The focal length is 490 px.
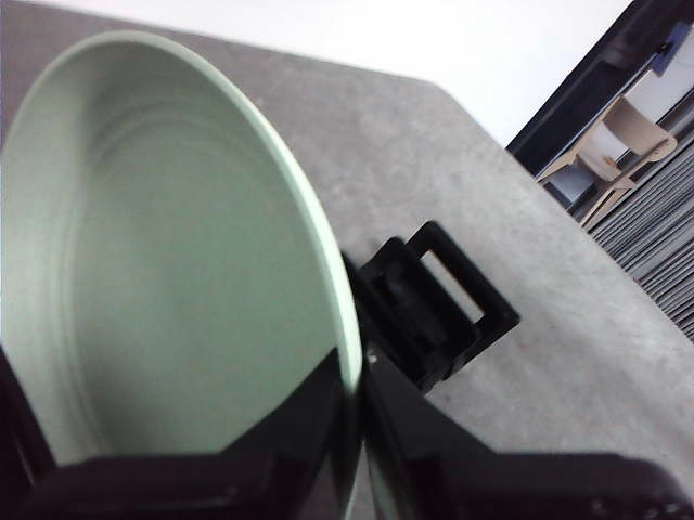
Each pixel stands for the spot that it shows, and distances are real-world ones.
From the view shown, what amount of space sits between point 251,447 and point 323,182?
47.9cm

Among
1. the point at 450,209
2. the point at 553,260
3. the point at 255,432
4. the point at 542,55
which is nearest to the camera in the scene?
the point at 255,432

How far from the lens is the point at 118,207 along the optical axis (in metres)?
0.191

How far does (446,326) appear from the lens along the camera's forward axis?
1.339 ft

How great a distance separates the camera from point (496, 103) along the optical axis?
4.238 ft

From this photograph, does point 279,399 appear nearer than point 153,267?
Yes

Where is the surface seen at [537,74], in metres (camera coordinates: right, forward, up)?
(0.474, 1.290, 0.487)

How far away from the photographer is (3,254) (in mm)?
198

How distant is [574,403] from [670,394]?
9.04 inches

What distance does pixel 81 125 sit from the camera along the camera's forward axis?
7.07 inches

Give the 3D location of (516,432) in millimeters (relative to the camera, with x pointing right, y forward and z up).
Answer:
(144, 440, -153)

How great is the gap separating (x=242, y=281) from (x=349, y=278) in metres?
0.191

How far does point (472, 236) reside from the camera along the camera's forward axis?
0.651m

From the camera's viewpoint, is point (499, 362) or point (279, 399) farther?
point (499, 362)

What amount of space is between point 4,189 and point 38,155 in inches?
0.79

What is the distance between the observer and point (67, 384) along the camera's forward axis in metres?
0.207

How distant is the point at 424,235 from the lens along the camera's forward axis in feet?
1.471
